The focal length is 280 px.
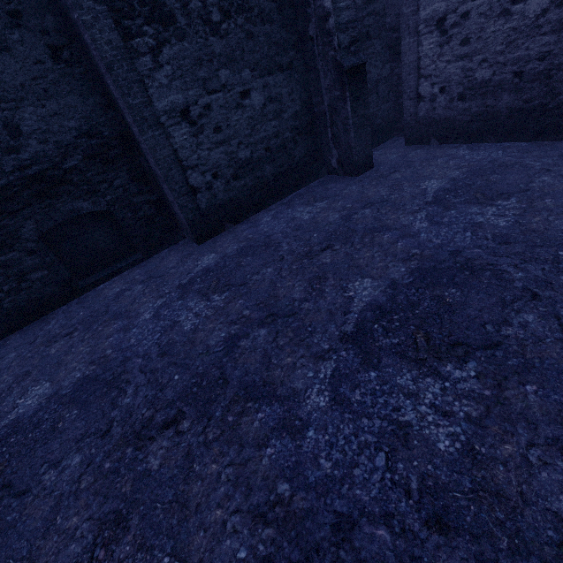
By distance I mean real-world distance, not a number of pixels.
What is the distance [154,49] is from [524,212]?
6430mm

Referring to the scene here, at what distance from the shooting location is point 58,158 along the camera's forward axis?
5.14m

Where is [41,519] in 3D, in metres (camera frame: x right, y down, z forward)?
(-2.12, 2.11, 2.51)

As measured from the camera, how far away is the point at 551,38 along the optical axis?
487cm

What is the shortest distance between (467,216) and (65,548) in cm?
592

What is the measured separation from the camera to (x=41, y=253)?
17.9 ft

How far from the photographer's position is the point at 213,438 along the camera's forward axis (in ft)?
8.69

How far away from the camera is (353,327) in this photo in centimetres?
324

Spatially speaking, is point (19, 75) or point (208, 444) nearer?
point (208, 444)

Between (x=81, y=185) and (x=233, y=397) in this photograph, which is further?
(x=81, y=185)

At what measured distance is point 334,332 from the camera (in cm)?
326

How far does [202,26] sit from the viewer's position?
5116 millimetres

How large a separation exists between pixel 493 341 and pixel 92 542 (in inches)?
150

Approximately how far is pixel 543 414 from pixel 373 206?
4238mm

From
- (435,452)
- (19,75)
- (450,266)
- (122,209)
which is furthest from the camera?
(122,209)

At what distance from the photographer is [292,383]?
2.88 meters

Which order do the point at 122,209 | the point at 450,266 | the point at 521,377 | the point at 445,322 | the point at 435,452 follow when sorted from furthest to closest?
the point at 122,209 > the point at 450,266 > the point at 445,322 > the point at 521,377 > the point at 435,452

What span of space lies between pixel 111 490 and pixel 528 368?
3.76 m

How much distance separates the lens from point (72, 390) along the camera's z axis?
3758 mm

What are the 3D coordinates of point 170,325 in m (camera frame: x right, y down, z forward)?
(-1.69, 0.67, 4.29)

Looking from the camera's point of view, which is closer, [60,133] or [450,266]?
[450,266]

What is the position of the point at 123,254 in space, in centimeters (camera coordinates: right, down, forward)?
(-372, -64, 664)

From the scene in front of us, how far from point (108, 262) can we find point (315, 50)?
258 inches
